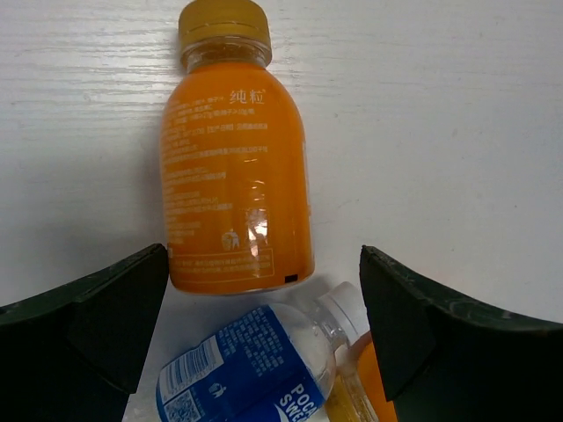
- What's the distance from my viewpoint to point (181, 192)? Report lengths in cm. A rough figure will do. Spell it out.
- thirteen centimetres
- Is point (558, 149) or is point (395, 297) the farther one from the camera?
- point (558, 149)
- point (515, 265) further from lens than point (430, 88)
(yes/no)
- yes
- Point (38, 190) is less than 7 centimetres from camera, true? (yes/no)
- no
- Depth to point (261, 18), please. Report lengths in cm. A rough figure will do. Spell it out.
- fourteen centimetres
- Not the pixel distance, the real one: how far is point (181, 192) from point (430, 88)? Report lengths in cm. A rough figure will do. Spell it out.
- eighteen centimetres
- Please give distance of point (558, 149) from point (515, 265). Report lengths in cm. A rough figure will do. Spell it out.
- ten centimetres
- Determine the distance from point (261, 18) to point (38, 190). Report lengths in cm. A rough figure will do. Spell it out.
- thirteen centimetres
